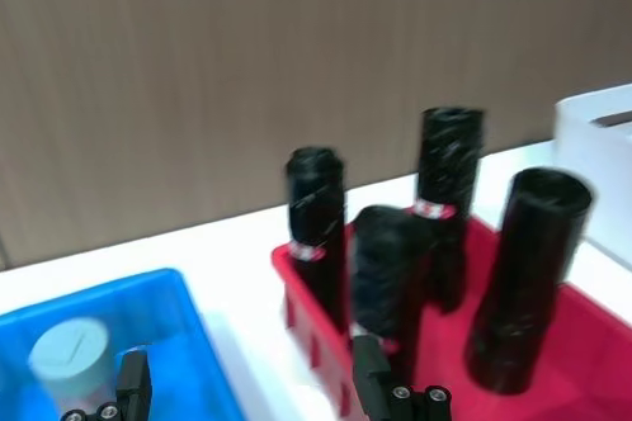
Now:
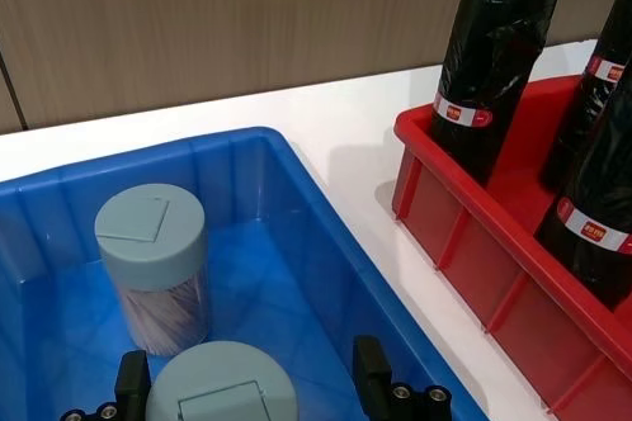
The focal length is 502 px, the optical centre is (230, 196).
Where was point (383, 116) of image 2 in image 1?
hidden
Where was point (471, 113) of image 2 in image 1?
[310, 250]
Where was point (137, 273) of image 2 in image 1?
[59, 386]
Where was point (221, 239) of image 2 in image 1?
[149, 353]
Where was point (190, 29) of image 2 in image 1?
[134, 184]
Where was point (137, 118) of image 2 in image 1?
[97, 254]
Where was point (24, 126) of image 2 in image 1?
[7, 265]
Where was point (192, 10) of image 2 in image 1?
[133, 171]
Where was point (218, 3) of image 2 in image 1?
[154, 163]
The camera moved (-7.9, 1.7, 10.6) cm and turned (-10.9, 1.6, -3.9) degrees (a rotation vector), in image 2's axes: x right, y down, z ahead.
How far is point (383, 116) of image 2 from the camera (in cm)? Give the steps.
Same point in image 1: hidden, so can't triangulate
Depth ~ 43.4 cm
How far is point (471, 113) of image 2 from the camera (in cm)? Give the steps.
Same point in image 1: (310, 250)
Lens distortion: small
With the camera's turn undone = (310, 250) rotated by (10.9, -1.6, 3.9) degrees = (295, 159)
Shift in x = 295 - 471 = -176 px
Pixels from centre = 295 - 230 = 65 px
Depth = (focal length * move right - pixels from centre * move ahead) / shift = (502 * (-7.9) - 65 * 10.6) / (-176) = (-3965.8 - 689) / (-176) = -4654.8 / (-176) = 26.4 cm
